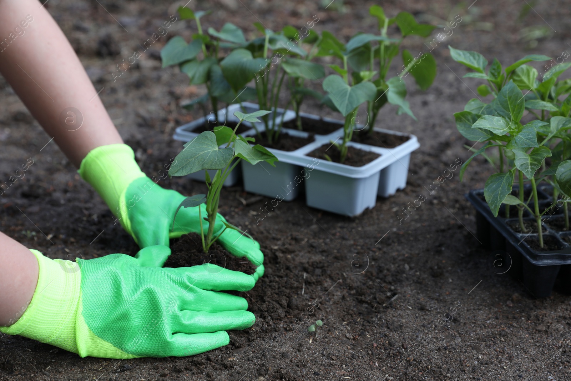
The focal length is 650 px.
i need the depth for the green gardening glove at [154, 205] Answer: 66.4 cm
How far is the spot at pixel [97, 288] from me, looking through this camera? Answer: 56.4 cm
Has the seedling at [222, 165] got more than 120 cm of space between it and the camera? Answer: no
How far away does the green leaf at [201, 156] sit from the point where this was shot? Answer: 54.5 cm
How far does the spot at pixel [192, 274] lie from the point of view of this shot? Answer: 58.6 cm
